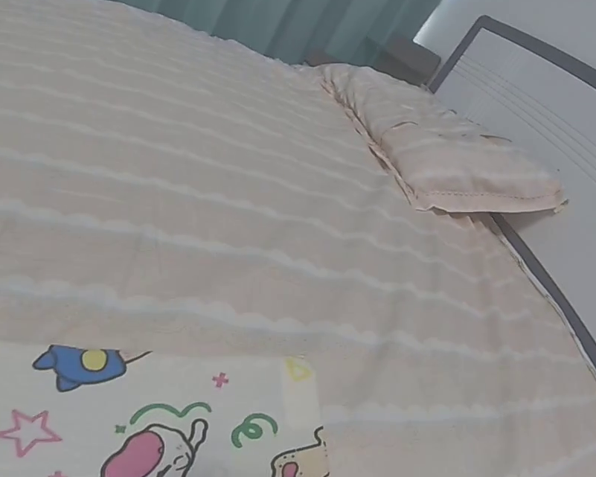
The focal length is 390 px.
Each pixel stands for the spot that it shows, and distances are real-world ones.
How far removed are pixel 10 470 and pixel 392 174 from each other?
0.712 metres

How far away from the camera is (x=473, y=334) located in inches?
17.16

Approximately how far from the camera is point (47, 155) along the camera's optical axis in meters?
0.318

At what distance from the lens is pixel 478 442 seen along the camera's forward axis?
295mm

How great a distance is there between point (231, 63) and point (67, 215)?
0.700 meters

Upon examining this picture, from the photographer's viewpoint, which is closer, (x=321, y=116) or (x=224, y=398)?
(x=224, y=398)

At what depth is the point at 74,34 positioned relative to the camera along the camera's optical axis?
1.998ft

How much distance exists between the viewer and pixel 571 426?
0.403m

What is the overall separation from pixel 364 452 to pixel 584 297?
709mm

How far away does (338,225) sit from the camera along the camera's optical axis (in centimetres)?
46.5

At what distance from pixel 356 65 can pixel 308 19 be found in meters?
0.293

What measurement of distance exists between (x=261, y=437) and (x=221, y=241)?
0.204 meters

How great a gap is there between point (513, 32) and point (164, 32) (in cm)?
95.2

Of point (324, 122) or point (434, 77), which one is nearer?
point (324, 122)

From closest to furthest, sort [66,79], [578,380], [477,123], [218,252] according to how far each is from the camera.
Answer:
[218,252]
[66,79]
[578,380]
[477,123]

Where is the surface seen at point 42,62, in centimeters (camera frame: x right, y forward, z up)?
(-34.4, 47.0, 26.3)

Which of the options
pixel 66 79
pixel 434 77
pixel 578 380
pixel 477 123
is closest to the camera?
pixel 66 79

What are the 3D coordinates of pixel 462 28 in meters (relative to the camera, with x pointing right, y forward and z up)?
(0.562, 1.262, 0.752)

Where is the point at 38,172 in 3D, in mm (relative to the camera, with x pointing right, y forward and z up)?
(-218, 295, 66)

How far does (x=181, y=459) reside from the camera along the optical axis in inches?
5.52

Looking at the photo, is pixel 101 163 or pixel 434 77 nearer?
pixel 101 163

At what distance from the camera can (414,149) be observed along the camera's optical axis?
0.743 meters

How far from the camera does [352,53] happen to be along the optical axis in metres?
1.575
